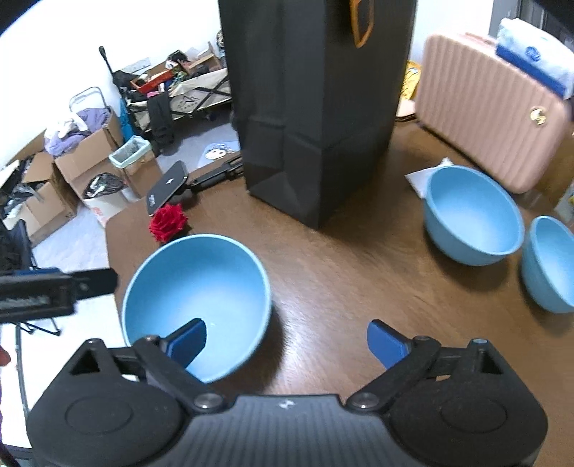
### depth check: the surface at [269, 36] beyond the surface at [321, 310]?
no

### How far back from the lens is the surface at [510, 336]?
24.8 centimeters

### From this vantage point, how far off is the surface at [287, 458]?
3.8 centimeters

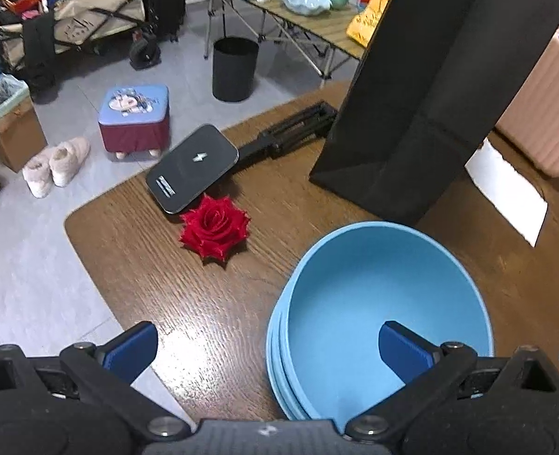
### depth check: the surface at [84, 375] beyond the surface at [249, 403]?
no

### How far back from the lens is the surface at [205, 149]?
33.4 centimeters

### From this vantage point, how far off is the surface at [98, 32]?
140.9 centimeters

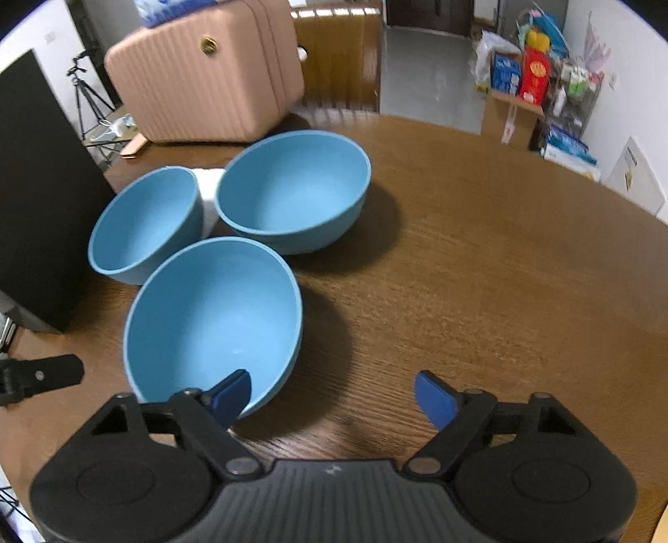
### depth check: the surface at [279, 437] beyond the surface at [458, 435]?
yes

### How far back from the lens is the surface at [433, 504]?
4.4 centimeters

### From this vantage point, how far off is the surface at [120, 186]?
44.3 centimeters

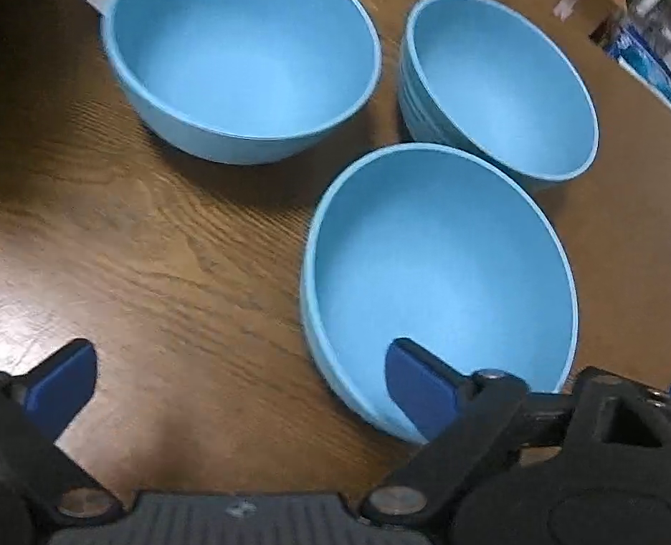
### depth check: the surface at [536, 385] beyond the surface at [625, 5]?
no

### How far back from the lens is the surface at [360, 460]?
27.9 centimeters

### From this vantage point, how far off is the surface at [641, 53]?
158.1 centimeters

